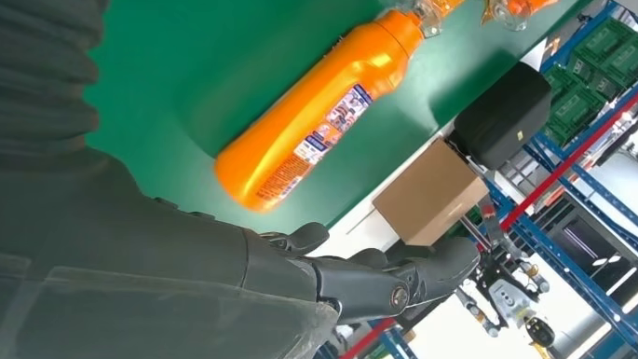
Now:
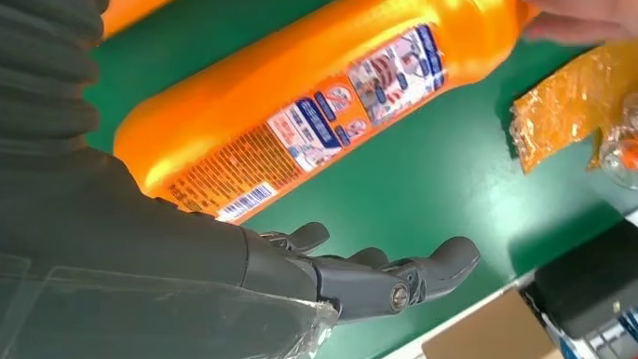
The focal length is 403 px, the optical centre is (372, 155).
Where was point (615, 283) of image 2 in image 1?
[516, 116]
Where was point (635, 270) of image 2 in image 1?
[531, 102]
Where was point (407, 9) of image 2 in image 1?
out of view
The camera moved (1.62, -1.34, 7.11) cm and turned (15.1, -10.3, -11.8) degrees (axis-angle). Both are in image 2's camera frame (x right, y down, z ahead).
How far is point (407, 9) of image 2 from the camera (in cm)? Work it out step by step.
Match in image 1: out of view, so can't triangulate
Estimated depth ≈ 21.3 cm
